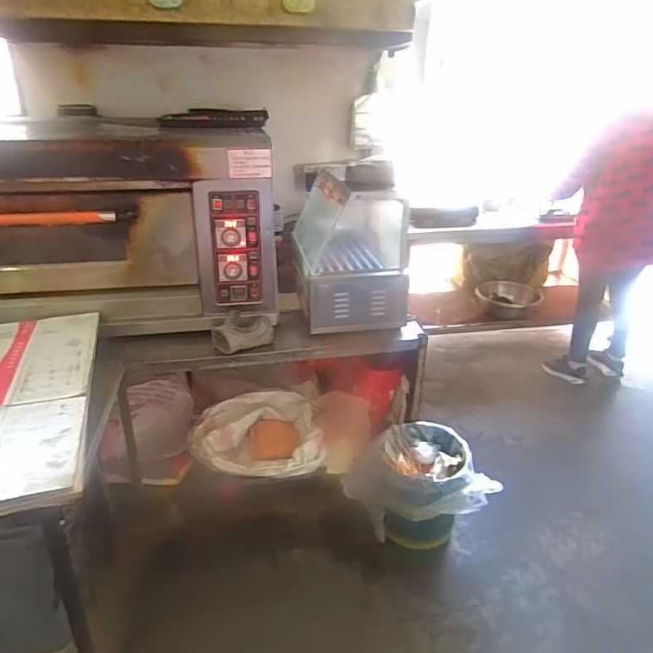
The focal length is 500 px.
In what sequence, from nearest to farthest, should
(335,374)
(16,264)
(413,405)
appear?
(16,264)
(413,405)
(335,374)

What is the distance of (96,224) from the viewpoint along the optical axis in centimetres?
148.1

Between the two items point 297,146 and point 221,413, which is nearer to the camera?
point 221,413

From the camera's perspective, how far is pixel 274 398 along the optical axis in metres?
2.038

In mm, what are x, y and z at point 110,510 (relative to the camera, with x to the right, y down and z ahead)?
(-710, 602, 1635)

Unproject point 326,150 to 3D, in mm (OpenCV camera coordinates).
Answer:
(1, -859, 2413)

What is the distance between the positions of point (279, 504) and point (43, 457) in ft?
3.724

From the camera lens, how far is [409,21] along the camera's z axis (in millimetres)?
1276

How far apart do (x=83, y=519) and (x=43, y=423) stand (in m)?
0.683

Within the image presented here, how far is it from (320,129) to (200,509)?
1751 mm

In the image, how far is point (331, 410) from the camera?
204.0 centimetres

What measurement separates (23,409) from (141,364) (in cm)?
57.8

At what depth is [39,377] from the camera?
4.072 feet

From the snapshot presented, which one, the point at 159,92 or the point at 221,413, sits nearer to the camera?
the point at 221,413

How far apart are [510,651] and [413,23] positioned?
1841mm

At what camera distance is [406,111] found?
264.5 centimetres

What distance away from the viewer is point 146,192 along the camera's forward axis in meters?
1.444

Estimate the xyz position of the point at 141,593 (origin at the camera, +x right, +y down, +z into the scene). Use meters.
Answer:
(-0.543, 0.782, 1.469)

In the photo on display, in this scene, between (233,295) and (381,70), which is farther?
(381,70)

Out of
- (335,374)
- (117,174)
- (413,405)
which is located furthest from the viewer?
(335,374)

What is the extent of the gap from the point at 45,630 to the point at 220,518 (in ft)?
2.055

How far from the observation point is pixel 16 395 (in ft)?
3.793

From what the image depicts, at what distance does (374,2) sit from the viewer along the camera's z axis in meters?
1.269
